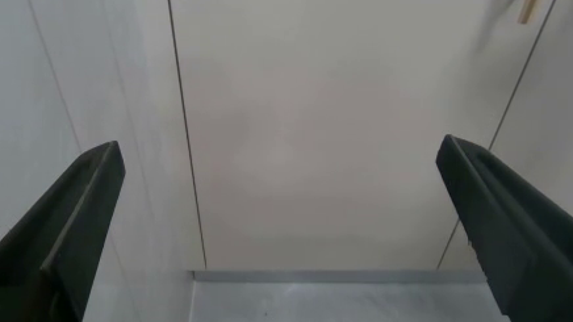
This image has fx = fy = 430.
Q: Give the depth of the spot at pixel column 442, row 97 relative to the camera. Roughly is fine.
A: ~20 in
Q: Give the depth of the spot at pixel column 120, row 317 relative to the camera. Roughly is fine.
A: ~15 in
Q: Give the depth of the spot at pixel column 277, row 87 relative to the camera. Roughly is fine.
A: ~19 in
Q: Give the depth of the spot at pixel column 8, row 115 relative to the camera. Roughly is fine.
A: ~8 in
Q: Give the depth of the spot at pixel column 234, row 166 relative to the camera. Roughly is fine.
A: ~22 in
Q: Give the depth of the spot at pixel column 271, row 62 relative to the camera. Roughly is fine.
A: ~18 in
